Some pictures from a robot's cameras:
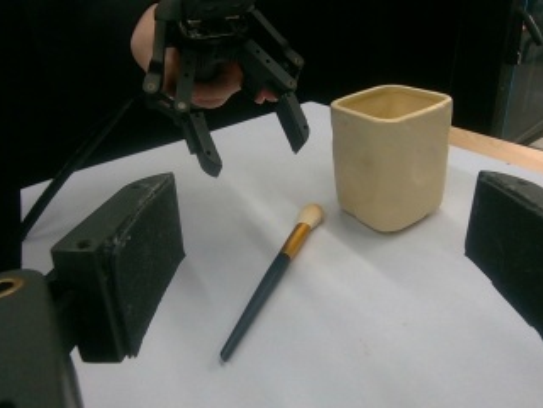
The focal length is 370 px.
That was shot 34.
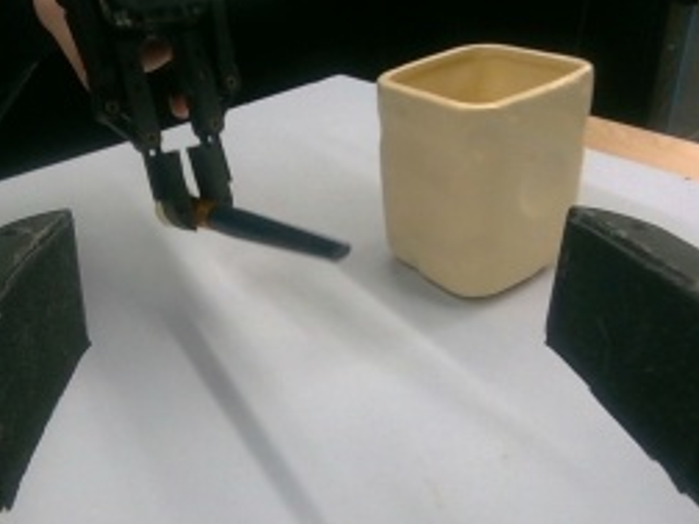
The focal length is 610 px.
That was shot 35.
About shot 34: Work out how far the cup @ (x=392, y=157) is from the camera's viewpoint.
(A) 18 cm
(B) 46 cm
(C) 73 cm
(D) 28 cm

(D) 28 cm

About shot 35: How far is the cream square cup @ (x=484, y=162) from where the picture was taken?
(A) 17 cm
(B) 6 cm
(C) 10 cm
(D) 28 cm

(D) 28 cm

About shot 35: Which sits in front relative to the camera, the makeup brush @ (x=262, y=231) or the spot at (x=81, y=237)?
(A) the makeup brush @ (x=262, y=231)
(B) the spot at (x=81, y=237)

(A) the makeup brush @ (x=262, y=231)

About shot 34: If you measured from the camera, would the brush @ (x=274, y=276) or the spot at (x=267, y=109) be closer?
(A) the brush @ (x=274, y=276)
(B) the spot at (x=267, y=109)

(A) the brush @ (x=274, y=276)

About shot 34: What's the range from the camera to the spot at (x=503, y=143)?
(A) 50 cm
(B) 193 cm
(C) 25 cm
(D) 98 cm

(A) 50 cm

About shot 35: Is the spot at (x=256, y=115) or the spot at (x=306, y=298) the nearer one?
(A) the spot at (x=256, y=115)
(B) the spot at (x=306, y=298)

(B) the spot at (x=306, y=298)

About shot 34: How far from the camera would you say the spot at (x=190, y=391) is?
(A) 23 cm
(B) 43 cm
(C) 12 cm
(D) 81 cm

(A) 23 cm

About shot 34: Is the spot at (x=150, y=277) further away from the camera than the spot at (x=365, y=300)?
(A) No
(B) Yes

(A) No

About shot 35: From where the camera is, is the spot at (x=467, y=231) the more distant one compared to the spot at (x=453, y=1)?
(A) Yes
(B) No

(B) No

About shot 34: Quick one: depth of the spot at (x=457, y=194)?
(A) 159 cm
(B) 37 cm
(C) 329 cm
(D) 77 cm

(B) 37 cm

